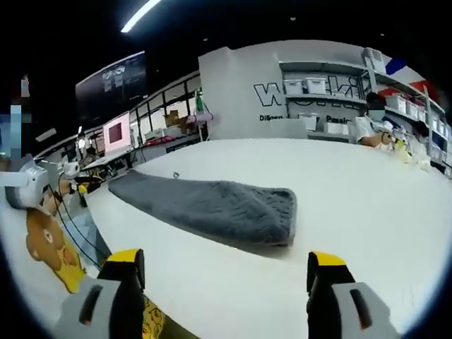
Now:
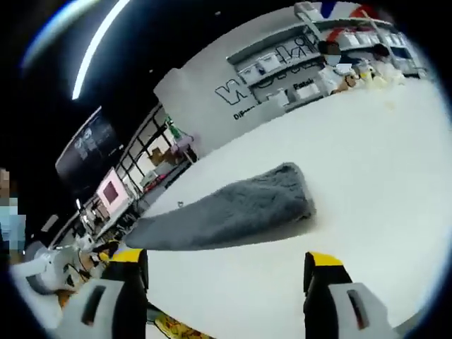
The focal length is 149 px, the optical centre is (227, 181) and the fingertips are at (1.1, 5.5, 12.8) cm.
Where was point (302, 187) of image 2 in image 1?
[291, 220]
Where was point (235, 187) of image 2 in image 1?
[233, 187]
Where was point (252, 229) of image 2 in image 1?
[233, 233]
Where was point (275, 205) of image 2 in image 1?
[261, 223]
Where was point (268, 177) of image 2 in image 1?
[265, 193]
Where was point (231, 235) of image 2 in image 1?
[211, 229]
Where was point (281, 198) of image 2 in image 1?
[269, 219]
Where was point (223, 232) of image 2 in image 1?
[206, 223]
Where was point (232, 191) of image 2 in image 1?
[228, 189]
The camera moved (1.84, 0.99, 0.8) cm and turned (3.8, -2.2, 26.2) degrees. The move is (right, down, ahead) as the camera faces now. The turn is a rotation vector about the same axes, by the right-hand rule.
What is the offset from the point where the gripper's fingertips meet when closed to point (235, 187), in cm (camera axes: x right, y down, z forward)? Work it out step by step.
Same point in image 1: (233, 187)
Lens distortion: small
Corrected for the turn = (233, 187) rotated by (-3.8, 2.2, -26.2) degrees = (243, 192)
Parallax in x = 243 - 235 = 8 px, too small to triangulate
Estimated depth ≈ 31.2 cm
Right of the camera = (x - centre x) * depth / focal length = (235 - 227) * 31.2 / 149 = 1.7 cm
Down from the camera = (y - centre y) * depth / focal length = (187 - 181) * 31.2 / 149 = 1.3 cm
From the fingertips = (right, down, depth) - fingertips = (1.7, 1.3, 31.2) - (1.1, 5.5, 12.8) = (0.6, -4.2, 18.4) cm
Is that point where the fingertips would close? no
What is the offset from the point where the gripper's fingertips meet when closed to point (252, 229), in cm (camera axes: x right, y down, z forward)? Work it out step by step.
Same point in image 1: (233, 233)
Lens distortion: small
Corrected for the turn = (233, 233) rotated by (-3.8, 2.2, -26.2) degrees = (264, 235)
Parallax in x = 264 - 252 = 12 px
Pixels from centre = 264 - 227 = 37 px
Depth = (focal length * move right - pixels from centre * move ahead) / parallax = (149 * 1.84 - 37 * 0.8) / 12 = (274.16 - 29.6) / 12 = 244.56 / 12 = 20.4 cm
Right of the camera ≈ 3.6 cm
Down from the camera ≈ 6.8 cm
From the fingertips = (right, down, depth) - fingertips = (3.6, 6.8, 20.4) - (1.1, 5.5, 12.8) = (2.5, 1.3, 7.6) cm
Is that point where the fingertips would close? no
